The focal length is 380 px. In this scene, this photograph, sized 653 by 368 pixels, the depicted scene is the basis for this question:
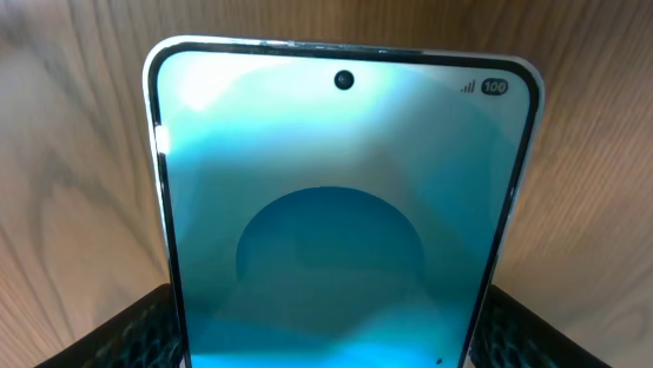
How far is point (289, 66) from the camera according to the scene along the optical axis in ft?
0.226

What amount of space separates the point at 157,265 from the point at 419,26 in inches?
8.59

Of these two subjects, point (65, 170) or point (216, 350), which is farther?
point (65, 170)

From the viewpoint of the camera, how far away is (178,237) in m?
0.082

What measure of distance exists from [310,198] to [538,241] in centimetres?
28.0

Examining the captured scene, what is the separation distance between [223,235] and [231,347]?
0.102 feet

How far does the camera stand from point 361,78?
0.070 m

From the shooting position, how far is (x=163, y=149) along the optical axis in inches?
2.95

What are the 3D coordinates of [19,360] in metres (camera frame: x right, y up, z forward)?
(-0.239, -0.137, 0.296)

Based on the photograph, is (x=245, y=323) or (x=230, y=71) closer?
(x=230, y=71)

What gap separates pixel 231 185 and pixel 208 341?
0.137 ft

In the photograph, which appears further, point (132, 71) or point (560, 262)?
point (560, 262)

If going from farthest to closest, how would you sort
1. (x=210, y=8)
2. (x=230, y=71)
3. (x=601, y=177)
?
(x=601, y=177) → (x=210, y=8) → (x=230, y=71)

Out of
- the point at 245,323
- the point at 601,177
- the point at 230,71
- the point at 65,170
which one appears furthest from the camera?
the point at 601,177

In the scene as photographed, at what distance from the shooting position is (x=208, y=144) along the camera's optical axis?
74 millimetres

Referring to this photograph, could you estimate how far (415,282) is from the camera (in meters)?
0.086

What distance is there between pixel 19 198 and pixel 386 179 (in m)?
0.227

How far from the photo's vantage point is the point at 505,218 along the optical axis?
81mm

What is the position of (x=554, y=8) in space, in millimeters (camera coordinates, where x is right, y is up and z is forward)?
(114, 87, 188)

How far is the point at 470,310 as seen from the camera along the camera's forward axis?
0.088 m

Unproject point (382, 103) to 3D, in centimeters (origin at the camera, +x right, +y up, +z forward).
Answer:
(1.0, 1.5, 7.2)

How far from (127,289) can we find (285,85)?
0.253 meters

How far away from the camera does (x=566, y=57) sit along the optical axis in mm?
205
